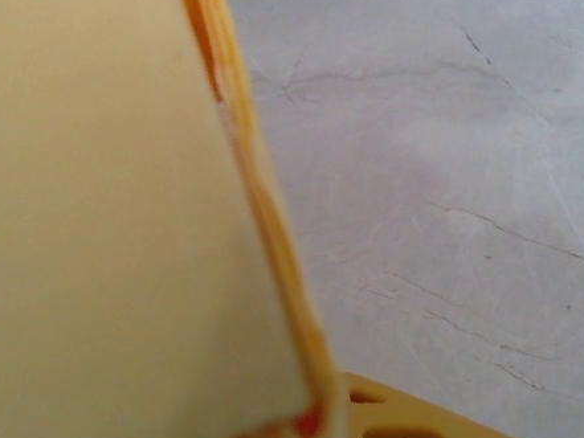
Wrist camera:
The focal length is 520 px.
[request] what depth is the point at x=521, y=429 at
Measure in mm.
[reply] around 108 millimetres
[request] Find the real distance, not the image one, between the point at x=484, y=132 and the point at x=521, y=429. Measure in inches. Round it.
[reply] around 3 inches
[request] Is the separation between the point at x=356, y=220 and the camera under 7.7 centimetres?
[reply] nope
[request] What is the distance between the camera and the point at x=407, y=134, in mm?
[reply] around 160 millimetres
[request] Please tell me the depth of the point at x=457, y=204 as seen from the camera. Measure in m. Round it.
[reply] around 0.14 metres
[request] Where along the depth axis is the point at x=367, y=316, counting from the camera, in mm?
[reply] around 127 millimetres
